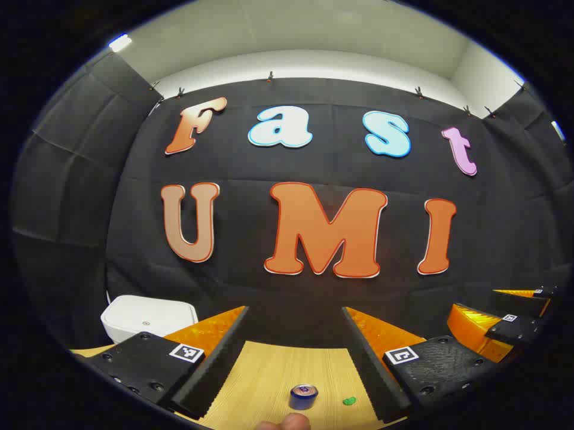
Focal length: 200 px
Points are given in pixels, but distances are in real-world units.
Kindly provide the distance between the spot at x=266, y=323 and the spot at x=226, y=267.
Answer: 11.0 inches
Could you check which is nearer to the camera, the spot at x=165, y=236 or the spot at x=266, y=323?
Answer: The spot at x=266, y=323
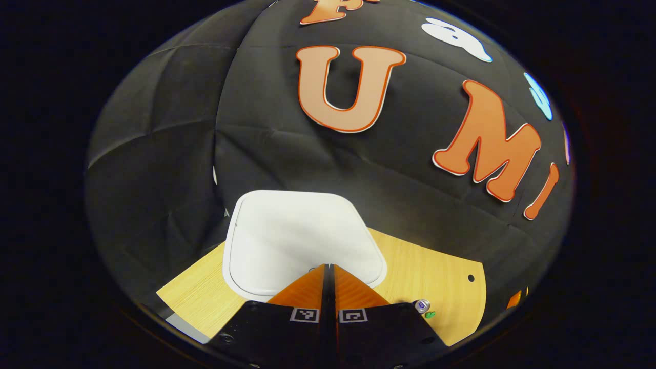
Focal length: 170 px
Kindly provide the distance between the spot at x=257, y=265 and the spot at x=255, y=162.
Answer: 23.5 inches
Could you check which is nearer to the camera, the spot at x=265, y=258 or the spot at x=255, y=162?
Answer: The spot at x=265, y=258
